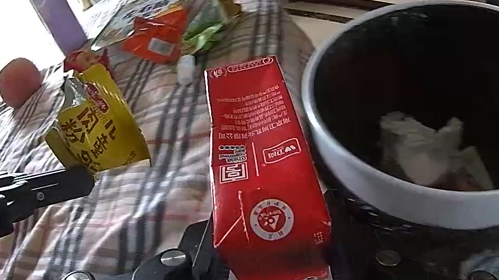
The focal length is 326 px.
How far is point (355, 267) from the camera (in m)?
0.071
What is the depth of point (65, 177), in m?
0.156
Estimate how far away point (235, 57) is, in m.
0.304
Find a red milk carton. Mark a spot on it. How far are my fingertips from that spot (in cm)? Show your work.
Where the fingertips would meet: at (278, 201), depth ≈ 12.9 cm
Red milk carton: at (265, 168), depth ≈ 9.0 cm
Ahead = object depth - fingertip depth = 9.0 - 12.9 = -3.9 cm
Right of the fingertips ≈ -0.4 cm
Down from the fingertips ≈ -2.1 cm
Distance = √(ahead² + right² + down²) = √((-3.9)² + (-0.4)² + (-2.1)²) = 4.4 cm
